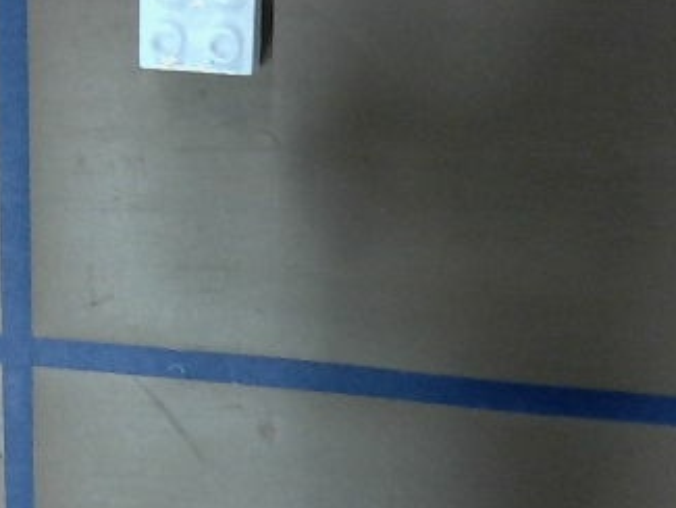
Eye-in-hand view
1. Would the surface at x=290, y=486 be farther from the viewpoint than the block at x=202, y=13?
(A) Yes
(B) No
(A) Yes
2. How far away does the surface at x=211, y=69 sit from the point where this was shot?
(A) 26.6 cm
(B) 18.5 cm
(A) 26.6 cm
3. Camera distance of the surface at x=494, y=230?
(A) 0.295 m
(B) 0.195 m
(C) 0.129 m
(A) 0.295 m
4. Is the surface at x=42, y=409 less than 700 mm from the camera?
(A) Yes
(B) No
(A) Yes
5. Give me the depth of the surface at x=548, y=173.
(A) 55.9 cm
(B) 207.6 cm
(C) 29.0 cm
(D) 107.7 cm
(C) 29.0 cm
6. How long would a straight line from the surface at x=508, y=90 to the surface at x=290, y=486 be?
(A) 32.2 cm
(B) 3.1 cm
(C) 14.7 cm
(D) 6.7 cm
(C) 14.7 cm
